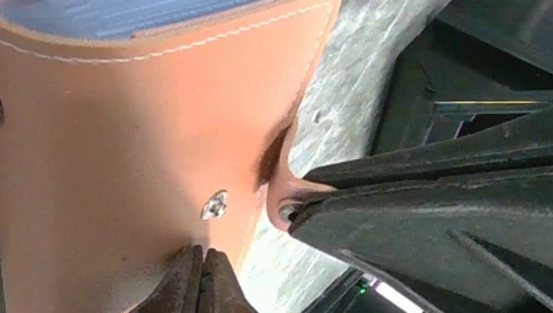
Prompt: Depth estimate for the spot at (537, 192), please. I need it in cm. Roughly is fine. Tell me briefly.
Response: About 13 cm.

Prompt: distance from the spot at (430, 158) to the spot at (530, 69) (cm)? Roughly is fine. Tell me briefly.
Response: The distance is about 18 cm.

Prompt: The spot at (530, 54) is how far from the camera (cm)? Roughly is fine. Tell me briefly.
Response: Around 30 cm.

Prompt: Estimate depth: the spot at (33, 143). I need it in cm. Roughly is fine. Tell me briefly.
Response: 10 cm from the camera.

Prompt: How far is the spot at (537, 192) from the spot at (33, 143) (cm)? Roughly is fine. Tell me briefly.
Response: It's about 10 cm.

Prompt: Which one is closer up, the spot at (530, 69) or the spot at (287, 32)? Tell me briefly.
Response: The spot at (287, 32) sits closer.

Prompt: distance the spot at (287, 32) and the spot at (530, 54)
I need it in cm. Roughly is fine. Tell me briefly.
Response: Just about 21 cm.

